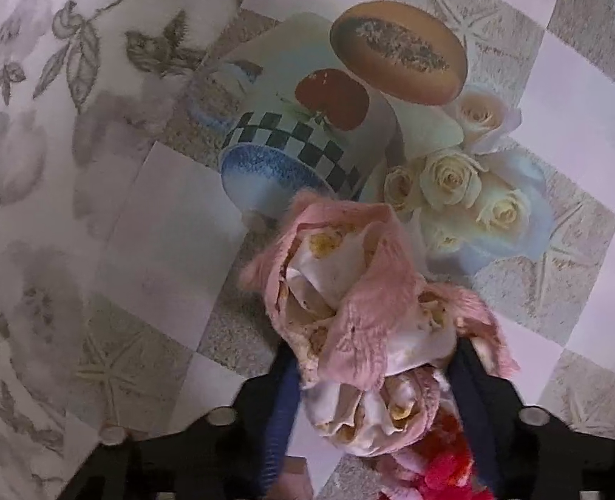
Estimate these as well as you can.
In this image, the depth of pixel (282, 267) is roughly 11.0 cm.
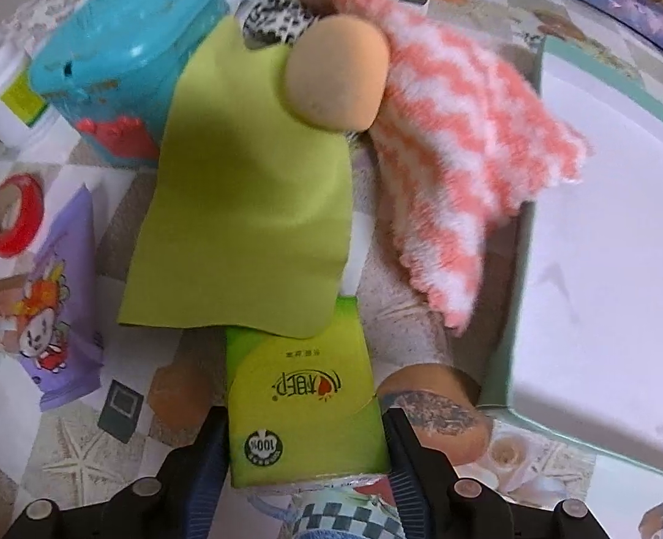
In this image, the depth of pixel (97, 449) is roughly 11.8 cm.
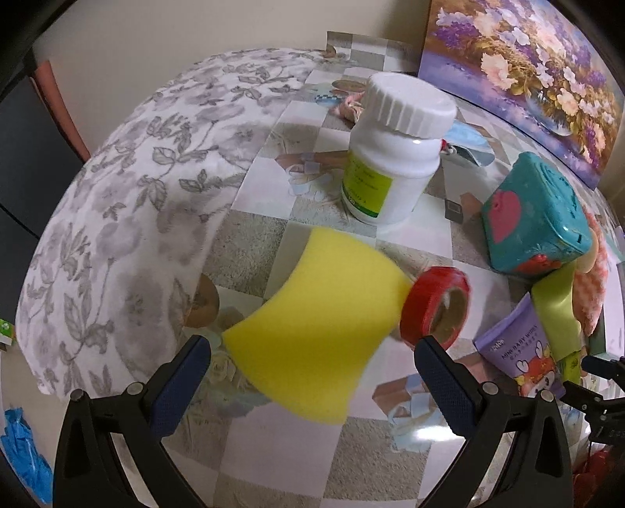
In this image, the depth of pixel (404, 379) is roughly 13.4 cm.
